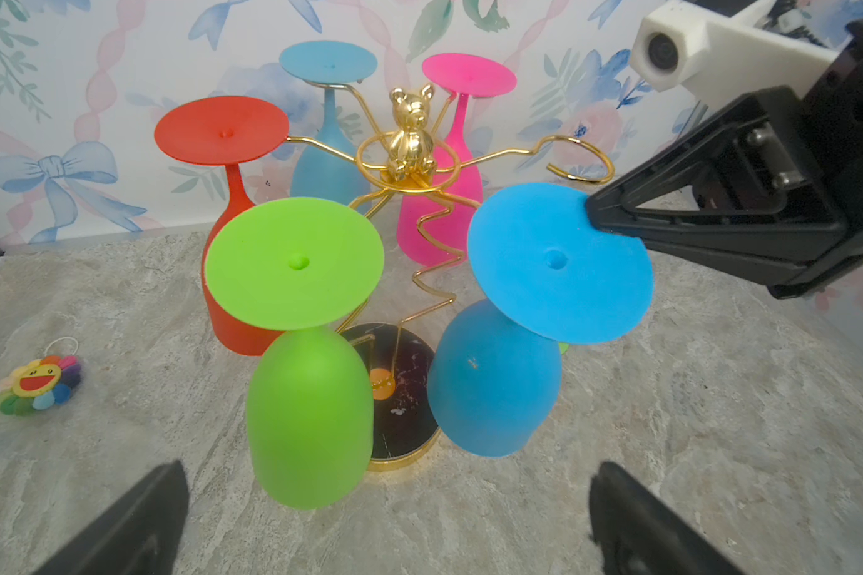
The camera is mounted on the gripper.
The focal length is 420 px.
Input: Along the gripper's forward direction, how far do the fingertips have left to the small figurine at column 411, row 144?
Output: approximately 19 centimeters
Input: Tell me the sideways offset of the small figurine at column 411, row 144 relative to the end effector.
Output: right 2 centimeters
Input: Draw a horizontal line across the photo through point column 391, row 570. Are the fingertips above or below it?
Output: above
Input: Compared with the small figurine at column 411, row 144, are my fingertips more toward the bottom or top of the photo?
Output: bottom
